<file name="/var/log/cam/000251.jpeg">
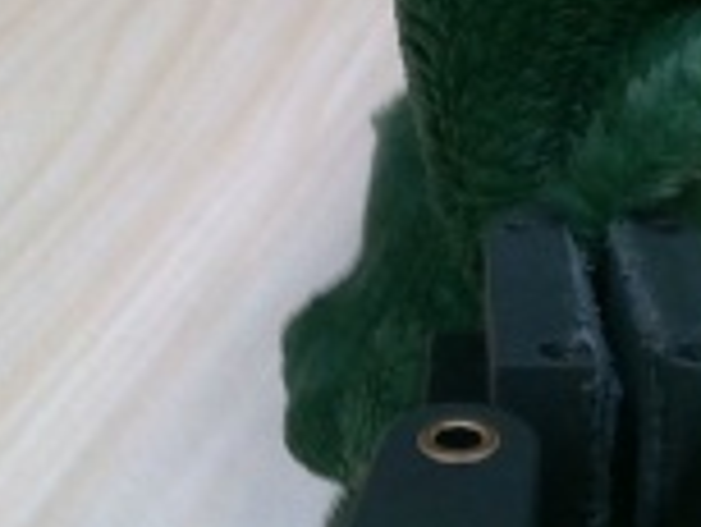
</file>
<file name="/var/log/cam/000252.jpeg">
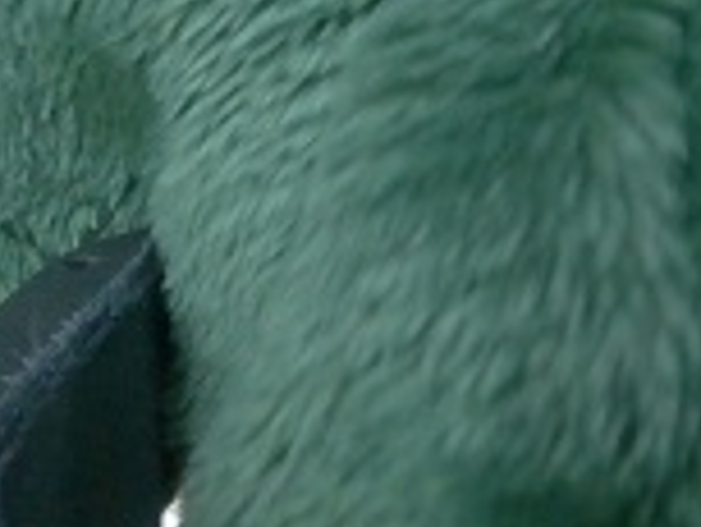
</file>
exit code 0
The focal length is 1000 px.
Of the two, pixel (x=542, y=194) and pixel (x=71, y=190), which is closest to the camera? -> pixel (x=542, y=194)
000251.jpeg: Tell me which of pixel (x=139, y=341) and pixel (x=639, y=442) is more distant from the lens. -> pixel (x=139, y=341)
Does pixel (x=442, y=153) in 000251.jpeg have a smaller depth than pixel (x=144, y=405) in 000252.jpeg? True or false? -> false
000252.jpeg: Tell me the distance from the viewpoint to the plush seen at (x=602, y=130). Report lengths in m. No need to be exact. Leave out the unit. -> 0.07
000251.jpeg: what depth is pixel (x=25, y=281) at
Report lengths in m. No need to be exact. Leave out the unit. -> 0.26
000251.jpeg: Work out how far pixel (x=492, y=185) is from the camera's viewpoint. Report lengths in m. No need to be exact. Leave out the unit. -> 0.11
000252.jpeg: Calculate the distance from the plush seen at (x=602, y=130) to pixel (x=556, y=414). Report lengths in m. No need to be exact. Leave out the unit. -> 0.02
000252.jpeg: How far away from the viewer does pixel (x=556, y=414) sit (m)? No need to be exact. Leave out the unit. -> 0.06
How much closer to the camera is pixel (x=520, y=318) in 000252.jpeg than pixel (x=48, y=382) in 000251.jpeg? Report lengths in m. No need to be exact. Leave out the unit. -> 0.18
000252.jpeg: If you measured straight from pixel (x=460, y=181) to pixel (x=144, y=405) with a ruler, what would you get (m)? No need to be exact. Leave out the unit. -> 0.03
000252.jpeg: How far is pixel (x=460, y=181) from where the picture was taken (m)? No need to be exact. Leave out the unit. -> 0.07
